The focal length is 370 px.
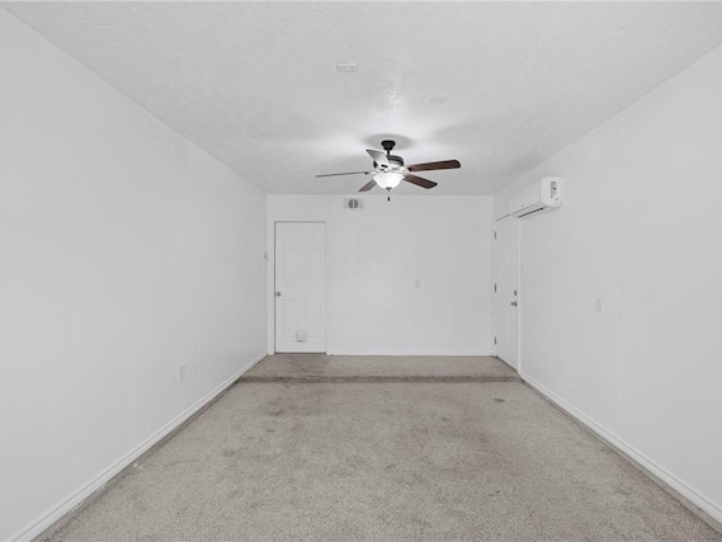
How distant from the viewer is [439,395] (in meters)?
3.85

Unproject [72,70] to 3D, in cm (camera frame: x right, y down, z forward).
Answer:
(-151, -106, 203)

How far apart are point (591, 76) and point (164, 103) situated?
2.68 m

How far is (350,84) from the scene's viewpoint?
2212 millimetres

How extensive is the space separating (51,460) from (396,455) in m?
1.93

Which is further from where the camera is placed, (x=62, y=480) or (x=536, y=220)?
(x=536, y=220)

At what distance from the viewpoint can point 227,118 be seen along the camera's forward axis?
2.79m

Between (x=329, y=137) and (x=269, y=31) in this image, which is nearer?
(x=269, y=31)

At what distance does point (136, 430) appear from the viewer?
2.55 metres

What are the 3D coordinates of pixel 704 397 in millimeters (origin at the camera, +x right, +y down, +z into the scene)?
(1777, 655, 1846)

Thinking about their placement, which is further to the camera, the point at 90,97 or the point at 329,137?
the point at 329,137

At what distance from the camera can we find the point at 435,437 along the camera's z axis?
9.39 ft

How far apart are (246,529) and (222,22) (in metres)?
2.40

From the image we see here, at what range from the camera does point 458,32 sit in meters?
1.71

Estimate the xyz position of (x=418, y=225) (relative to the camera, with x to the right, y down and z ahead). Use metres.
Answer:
(0.85, -0.67, 5.42)

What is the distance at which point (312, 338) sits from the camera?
5.56 m

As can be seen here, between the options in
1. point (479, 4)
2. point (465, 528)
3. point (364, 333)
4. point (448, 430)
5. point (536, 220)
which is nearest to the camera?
point (479, 4)

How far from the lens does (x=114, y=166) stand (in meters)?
2.36

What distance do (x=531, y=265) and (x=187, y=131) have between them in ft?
11.6

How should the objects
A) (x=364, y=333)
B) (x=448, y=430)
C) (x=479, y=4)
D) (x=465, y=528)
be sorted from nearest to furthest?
(x=479, y=4) → (x=465, y=528) → (x=448, y=430) → (x=364, y=333)

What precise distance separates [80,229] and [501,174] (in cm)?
390

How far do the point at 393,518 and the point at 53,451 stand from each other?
68.2 inches

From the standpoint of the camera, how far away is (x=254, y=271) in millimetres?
4957
